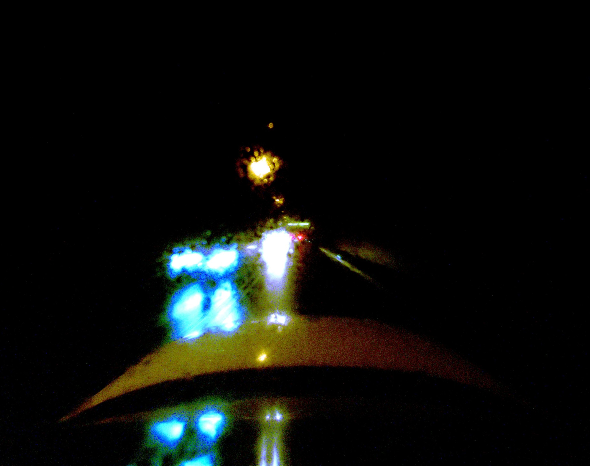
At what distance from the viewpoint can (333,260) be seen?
1227cm

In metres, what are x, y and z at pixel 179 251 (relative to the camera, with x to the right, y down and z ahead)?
(-6.69, 1.08, 12.34)

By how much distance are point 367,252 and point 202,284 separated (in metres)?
7.85

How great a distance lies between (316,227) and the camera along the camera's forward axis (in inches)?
3036

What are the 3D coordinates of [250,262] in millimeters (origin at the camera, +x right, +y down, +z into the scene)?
(-2247, 1418, 10172)

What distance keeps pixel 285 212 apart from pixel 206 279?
67746 millimetres

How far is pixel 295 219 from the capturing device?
253 ft

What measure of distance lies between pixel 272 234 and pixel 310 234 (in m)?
42.6

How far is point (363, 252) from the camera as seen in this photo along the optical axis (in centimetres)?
1222

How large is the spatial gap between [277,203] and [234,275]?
15.5 metres

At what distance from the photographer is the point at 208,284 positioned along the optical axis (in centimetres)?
949

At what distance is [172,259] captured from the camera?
11538mm

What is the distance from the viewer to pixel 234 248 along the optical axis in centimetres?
1004

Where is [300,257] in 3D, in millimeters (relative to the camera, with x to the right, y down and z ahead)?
(555, 9013, 77014)

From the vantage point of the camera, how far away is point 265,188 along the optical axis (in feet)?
57.1

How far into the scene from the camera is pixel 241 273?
9.94m
